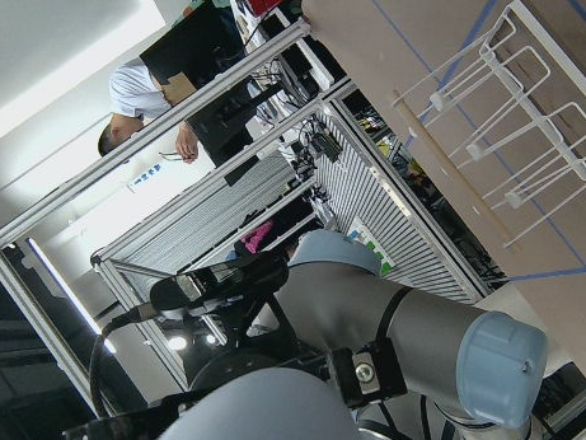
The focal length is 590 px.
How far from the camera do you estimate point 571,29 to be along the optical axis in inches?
24.61

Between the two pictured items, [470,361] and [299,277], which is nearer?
[470,361]

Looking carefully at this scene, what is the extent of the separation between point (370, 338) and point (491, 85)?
1.700 ft

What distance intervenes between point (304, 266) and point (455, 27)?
48.4cm

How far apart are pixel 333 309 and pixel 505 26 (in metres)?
0.451

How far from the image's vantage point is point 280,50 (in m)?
1.408

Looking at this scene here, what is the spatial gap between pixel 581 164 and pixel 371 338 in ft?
1.495

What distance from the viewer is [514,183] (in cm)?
98.6

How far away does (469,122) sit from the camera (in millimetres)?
992

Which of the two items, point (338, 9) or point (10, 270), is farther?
point (10, 270)

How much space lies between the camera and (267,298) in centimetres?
38.5

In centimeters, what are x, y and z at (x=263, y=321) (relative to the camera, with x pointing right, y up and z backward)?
(-2.0, -6.8, -39.4)

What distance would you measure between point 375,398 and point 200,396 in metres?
0.102

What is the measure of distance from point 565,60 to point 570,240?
0.376 m

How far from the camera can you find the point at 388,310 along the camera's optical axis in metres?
0.482

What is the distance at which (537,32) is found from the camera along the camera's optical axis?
673 millimetres

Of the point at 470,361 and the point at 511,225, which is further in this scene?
the point at 511,225

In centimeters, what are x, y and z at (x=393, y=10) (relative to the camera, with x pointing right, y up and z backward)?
(16.8, 34.9, -98.4)

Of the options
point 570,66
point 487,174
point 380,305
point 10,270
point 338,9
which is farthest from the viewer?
point 10,270

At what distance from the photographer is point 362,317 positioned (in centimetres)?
49.1

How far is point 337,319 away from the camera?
0.503 m

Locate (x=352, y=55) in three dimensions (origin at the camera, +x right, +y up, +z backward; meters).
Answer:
(0.132, 0.362, -1.299)

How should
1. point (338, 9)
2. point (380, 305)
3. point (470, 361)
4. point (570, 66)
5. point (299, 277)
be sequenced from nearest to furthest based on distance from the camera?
1. point (470, 361)
2. point (380, 305)
3. point (299, 277)
4. point (570, 66)
5. point (338, 9)
